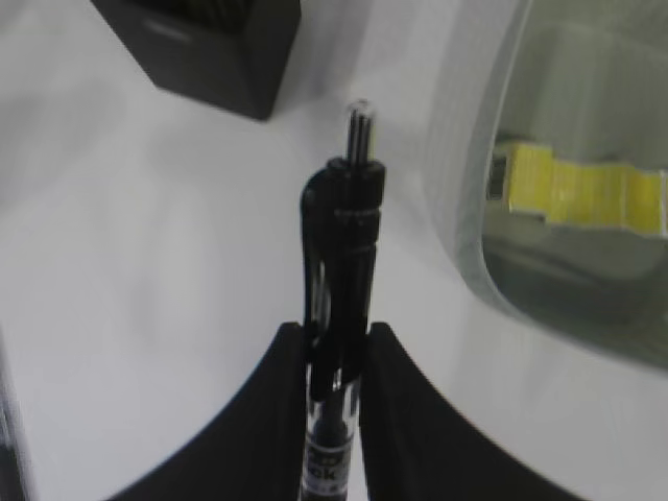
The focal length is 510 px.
From the surface at (446, 217), how far is the surface at (261, 33)?
147 mm
Compute the depth of the surface at (477, 184) in camera coordinates.
227 mm
How long would a straight line from the surface at (582, 367) to the surface at (80, 145) be?
323 mm
Estimate the distance between the camera and the surface at (534, 399).
293 mm
Taking 68 mm as the threshold, is the surface at (331, 418) beyond it from the camera?
Yes
If I drew a straight line from the surface at (534, 399) to the surface at (477, 184), how long would it be?
143 mm
Need the closer of the surface at (446, 217) and the surface at (261, 33) to the camera.
The surface at (261, 33)
Please verify whether the lens is less than 160 mm from the surface at (582, 367).
No
